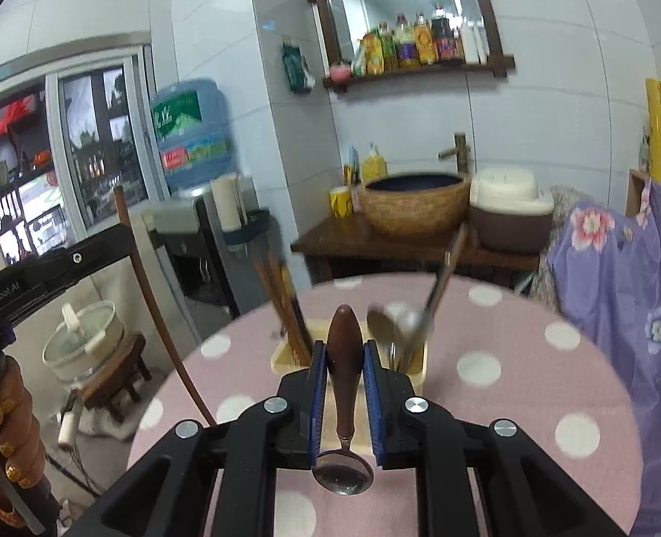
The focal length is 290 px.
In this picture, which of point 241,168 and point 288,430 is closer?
point 288,430

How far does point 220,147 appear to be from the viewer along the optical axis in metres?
0.931

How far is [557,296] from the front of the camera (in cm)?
58.8

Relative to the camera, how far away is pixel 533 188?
0.571m

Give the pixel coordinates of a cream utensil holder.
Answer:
(418, 377)

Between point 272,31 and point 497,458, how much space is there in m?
1.205

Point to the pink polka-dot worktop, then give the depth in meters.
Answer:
(510, 396), 0.319 meters

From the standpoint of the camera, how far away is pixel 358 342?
0.388 ft

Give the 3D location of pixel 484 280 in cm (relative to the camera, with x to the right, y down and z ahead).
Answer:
(46.3, 3.4, 79.4)

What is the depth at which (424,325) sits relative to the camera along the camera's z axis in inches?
9.78

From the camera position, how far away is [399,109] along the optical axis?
1.044 metres

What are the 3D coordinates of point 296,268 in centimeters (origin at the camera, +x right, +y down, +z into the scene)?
(-13.8, -0.2, 116.4)

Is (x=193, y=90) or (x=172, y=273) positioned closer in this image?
(x=193, y=90)

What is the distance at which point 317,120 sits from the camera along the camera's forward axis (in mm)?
1095

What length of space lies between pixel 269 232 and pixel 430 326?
0.971m

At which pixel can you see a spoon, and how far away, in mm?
(343, 472), 99 mm

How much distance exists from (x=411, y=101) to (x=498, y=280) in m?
0.772

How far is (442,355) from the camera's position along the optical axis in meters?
0.428

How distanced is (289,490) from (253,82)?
3.608 feet

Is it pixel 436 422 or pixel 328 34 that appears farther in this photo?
pixel 328 34
